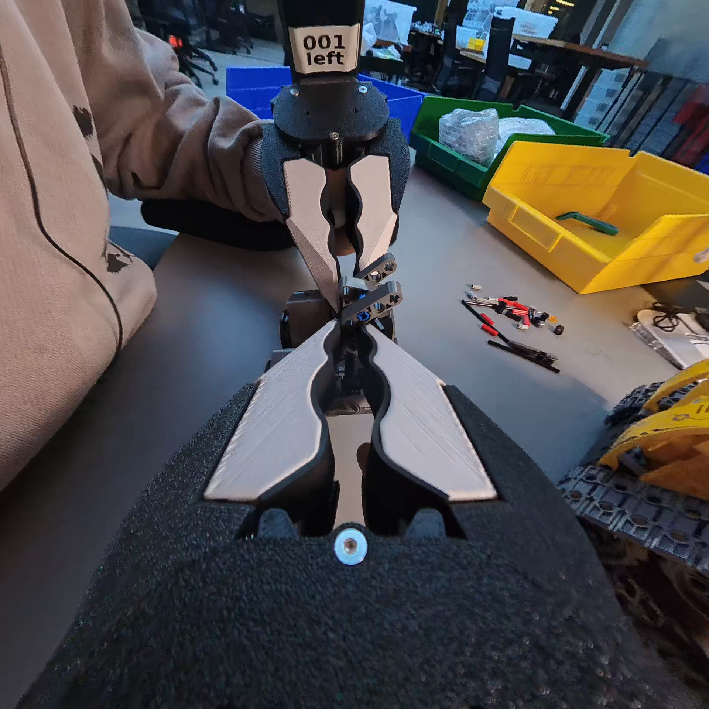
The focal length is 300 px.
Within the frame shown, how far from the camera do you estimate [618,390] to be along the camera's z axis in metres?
0.26

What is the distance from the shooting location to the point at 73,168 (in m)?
0.17

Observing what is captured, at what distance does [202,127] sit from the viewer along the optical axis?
270 millimetres

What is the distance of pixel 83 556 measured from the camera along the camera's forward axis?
0.14 metres

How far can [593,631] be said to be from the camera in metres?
0.04

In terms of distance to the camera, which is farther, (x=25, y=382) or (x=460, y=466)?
(x=25, y=382)

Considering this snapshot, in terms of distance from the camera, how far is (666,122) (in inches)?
141.17

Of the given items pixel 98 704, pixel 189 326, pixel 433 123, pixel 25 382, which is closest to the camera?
pixel 98 704

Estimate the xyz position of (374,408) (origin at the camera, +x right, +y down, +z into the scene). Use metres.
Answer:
(0.007, 0.020, 0.109)

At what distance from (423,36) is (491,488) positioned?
6585 mm

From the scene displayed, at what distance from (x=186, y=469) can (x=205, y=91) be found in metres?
4.75

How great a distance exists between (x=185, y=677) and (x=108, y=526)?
0.501 feet

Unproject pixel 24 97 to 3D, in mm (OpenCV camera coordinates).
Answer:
(-158, -123, 142)

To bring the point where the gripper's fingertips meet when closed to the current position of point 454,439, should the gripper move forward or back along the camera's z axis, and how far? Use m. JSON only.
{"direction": "back", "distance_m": 0.076}

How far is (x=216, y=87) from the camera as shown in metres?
3.52

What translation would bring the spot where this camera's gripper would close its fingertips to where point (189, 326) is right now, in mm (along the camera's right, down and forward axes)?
(-132, -8, 86)

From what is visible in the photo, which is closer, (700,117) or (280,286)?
(280,286)

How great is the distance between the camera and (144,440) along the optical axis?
17.6 cm

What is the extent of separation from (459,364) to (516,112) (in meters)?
0.71

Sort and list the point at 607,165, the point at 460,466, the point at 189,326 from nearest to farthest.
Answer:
the point at 460,466 < the point at 189,326 < the point at 607,165

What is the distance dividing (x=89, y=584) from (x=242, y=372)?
12.8cm

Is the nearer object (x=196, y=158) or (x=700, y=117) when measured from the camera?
(x=196, y=158)

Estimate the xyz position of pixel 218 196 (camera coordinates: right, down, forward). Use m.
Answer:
(-0.138, -0.161, 0.302)

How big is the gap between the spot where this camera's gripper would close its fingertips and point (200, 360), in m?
0.13

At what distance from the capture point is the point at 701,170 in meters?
3.36

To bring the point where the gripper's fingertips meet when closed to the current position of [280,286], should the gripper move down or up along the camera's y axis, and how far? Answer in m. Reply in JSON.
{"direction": "up", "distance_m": 0.051}

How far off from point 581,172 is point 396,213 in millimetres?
495
